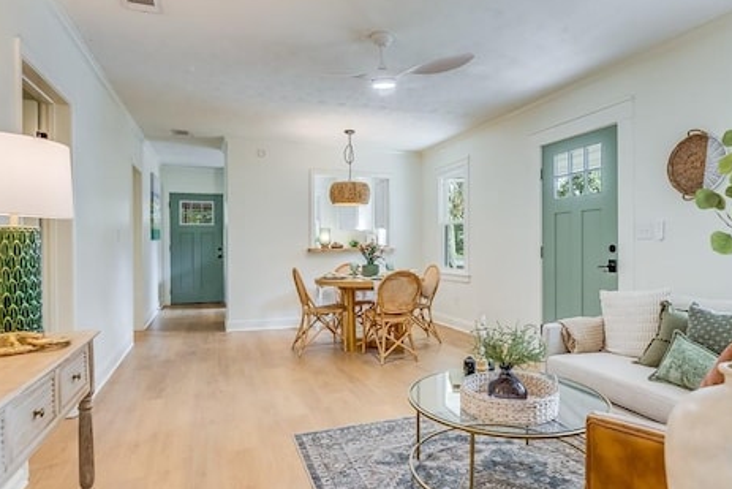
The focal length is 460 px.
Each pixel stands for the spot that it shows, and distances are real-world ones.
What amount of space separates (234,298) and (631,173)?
471cm

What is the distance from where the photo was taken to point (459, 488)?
201 centimetres

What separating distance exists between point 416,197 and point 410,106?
7.84ft

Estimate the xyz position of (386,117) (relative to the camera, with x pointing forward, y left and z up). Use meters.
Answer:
(5.06, -0.24, 1.37)

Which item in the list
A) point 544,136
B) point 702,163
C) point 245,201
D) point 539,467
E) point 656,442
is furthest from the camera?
point 245,201

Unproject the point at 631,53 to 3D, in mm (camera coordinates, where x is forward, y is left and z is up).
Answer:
(3204, -1899, 1362)

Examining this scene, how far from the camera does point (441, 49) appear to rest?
10.5 feet

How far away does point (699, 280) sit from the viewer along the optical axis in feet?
9.31

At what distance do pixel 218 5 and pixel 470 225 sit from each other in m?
3.76

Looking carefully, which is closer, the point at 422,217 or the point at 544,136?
the point at 544,136

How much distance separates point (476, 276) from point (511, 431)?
154 inches

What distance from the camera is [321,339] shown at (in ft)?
18.0

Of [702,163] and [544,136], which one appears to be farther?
[544,136]

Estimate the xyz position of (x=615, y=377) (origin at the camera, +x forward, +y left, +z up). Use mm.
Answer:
(2249, -1262, -669)

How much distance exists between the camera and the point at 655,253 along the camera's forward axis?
3159 millimetres

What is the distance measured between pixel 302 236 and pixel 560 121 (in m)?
3.60

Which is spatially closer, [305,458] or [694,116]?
[305,458]

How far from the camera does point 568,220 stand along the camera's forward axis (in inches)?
159

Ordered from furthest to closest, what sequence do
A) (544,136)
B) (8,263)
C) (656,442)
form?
1. (544,136)
2. (8,263)
3. (656,442)

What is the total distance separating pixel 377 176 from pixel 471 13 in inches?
159

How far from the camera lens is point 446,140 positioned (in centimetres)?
611

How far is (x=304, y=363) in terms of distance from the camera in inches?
172

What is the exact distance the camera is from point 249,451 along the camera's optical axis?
2.49m
